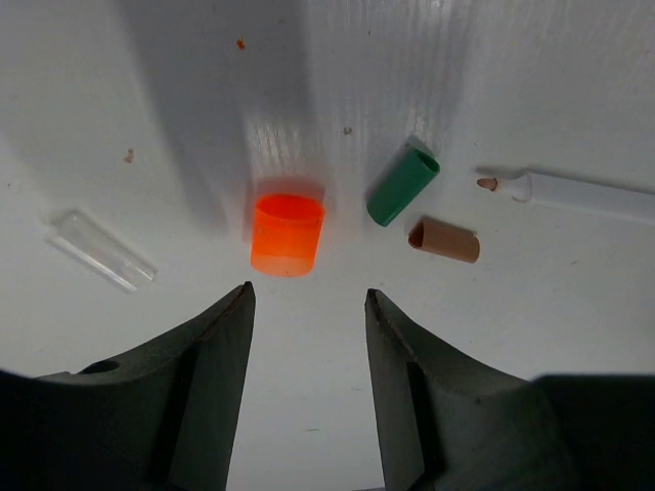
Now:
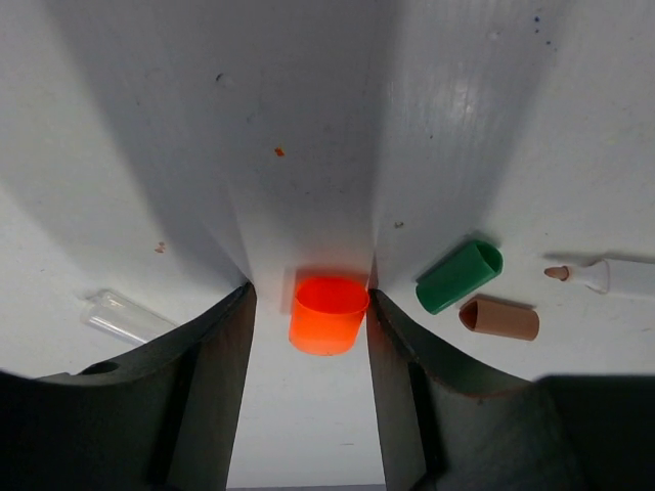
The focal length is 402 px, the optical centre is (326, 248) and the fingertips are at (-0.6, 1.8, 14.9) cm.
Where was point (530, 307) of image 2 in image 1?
[470, 233]
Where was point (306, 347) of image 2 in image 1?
[266, 266]
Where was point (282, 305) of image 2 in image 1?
[244, 228]
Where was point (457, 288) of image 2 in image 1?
[402, 199]
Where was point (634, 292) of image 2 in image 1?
[552, 199]
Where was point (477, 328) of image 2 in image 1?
[423, 247]
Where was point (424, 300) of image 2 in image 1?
[373, 212]
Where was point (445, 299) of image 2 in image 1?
[392, 210]
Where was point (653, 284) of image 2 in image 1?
[568, 196]
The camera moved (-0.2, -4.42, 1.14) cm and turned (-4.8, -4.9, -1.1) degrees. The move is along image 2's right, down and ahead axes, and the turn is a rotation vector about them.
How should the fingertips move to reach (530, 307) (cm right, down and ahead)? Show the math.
Same point in image 1: (470, 233)
Lens distortion: small
With the camera's turn undone = (470, 233) rotated by (4.8, 4.9, 1.1) degrees = (512, 201)
Disparity in y = 201 - 307 = -106 px
Pixels from centre = 201 - 248 = -47 px
Depth = (focal length * move down - pixels from centre * move ahead) / disparity = (402 * (-4.42) - (-47) * 1.14) / (-106) = (-1776.84 - (-53.58)) / (-106) = -1723.26 / (-106) = 16.3 cm
Right of the camera = (x - centre x) * depth / focal length = (530 - 326) * 16.3 / 402 = 8.3 cm
Down from the camera = (y - centre y) * depth / focal length = (307 - 248) * 16.3 / 402 = 2.4 cm
Offset = (right, down, depth) - fingertips = (8.3, 2.4, 16.3) - (-0.6, 1.8, 14.9) = (8.9, 0.6, 1.4) cm
Is that point where the fingertips would close? no
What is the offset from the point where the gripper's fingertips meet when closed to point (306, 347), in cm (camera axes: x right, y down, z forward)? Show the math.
Same point in image 1: (266, 266)
Lens distortion: small
With the camera's turn undone = (266, 266) rotated by (4.8, 4.9, 1.1) degrees = (301, 231)
Disparity in y = 231 - 347 = -116 px
Pixels from centre = 231 - 248 = -17 px
Depth = (focal length * move down - pixels from centre * move ahead) / disparity = (402 * (-4.42) - (-17) * 1.14) / (-116) = (-1776.84 - (-19.38)) / (-116) = -1757.46 / (-116) = 15.2 cm
Right of the camera = (x - centre x) * depth / focal length = (306 - 326) * 15.2 / 402 = -0.8 cm
Down from the camera = (y - centre y) * depth / focal length = (347 - 248) * 15.2 / 402 = 3.7 cm
Offset = (right, down, depth) - fingertips = (-0.8, 3.7, 15.2) - (-0.6, 1.8, 14.9) = (-0.2, 1.9, 0.3) cm
Is that point where the fingertips would close? maybe
